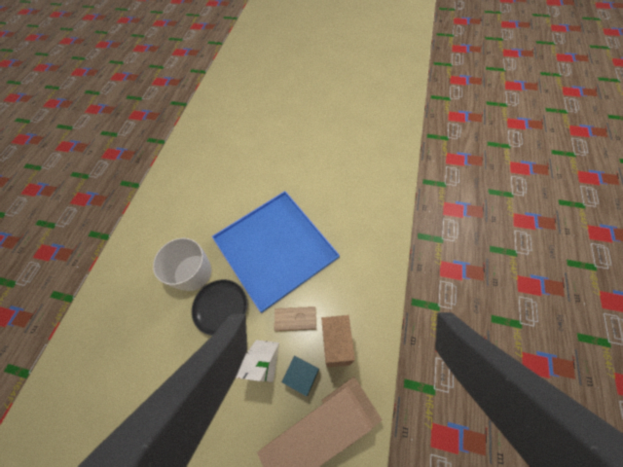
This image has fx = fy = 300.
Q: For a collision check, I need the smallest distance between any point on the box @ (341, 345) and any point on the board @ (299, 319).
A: approximately 1.2 centimetres
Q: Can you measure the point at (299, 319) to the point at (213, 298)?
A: approximately 17.2 centimetres
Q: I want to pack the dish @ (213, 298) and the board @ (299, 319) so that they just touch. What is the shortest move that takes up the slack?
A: approximately 5.0 centimetres
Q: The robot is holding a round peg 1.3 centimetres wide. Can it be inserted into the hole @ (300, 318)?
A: yes
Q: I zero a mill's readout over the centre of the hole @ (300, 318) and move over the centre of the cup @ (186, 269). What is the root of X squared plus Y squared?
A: approximately 24.1 centimetres
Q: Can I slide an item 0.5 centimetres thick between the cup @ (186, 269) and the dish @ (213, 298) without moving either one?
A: yes
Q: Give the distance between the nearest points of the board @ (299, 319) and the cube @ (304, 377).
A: approximately 4.6 centimetres
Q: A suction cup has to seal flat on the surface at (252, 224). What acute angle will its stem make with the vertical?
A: approximately 0°
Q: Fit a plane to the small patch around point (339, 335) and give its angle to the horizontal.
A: approximately 0°
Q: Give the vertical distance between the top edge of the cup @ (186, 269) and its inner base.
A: approximately 6.7 centimetres
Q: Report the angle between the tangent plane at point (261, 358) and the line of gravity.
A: approximately 30°
